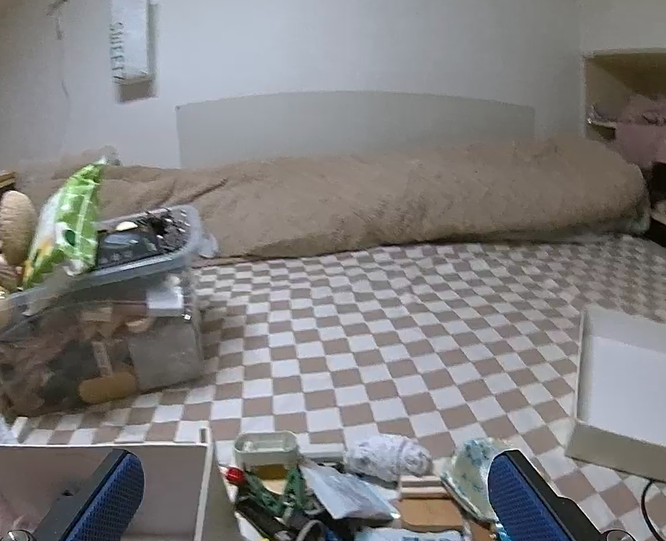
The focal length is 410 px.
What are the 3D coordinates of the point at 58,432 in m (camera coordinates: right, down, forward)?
(-0.375, 0.207, 0.433)

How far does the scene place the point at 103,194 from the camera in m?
0.976

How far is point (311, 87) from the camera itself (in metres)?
1.157

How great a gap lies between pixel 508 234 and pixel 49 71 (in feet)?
4.854

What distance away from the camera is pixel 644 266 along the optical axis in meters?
0.825

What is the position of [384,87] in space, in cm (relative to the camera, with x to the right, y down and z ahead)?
(15.9, -57.5, 117.8)

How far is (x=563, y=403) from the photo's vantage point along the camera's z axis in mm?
440

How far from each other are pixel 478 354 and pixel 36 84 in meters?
1.491

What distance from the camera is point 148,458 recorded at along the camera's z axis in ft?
0.870

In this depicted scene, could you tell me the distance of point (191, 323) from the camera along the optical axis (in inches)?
20.69

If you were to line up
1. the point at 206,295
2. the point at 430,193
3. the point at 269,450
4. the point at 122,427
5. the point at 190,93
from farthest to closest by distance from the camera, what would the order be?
the point at 190,93, the point at 430,193, the point at 206,295, the point at 122,427, the point at 269,450

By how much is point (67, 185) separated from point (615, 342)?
844 mm

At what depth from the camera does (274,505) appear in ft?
1.064

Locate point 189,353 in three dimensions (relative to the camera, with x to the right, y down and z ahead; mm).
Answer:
(-199, 111, 535)

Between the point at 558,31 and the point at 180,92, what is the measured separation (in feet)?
4.282

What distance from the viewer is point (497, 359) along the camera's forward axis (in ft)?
1.791

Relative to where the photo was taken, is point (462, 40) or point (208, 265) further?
point (462, 40)

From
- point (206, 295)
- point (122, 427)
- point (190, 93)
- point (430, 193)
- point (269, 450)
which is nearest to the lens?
point (269, 450)

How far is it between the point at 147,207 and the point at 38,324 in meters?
0.614

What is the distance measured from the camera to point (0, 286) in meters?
0.407

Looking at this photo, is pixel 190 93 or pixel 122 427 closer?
pixel 122 427

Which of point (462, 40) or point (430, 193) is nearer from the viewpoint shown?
point (430, 193)

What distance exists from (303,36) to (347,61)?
153mm
